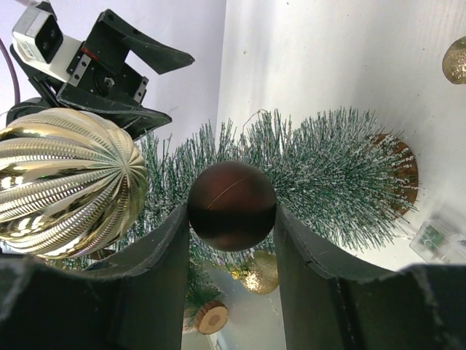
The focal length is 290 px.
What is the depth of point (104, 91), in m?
0.376
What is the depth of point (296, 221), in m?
0.114
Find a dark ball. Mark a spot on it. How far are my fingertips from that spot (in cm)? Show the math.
Where the fingertips would meet: pixel (233, 209), depth ≈ 14.9 cm
Dark ball: pixel (231, 198), depth ≈ 13.4 cm
Forward = object depth − fingertip depth = 13.4 − 14.9 = -1.5 cm
Right of the fingertips ≈ -0.1 cm
Down from the fingertips ≈ -0.7 cm
Distance = √(forward² + right² + down²) = √((-1.5)² + (-0.1)² + (-0.7)²) = 1.7 cm
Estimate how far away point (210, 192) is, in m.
0.137
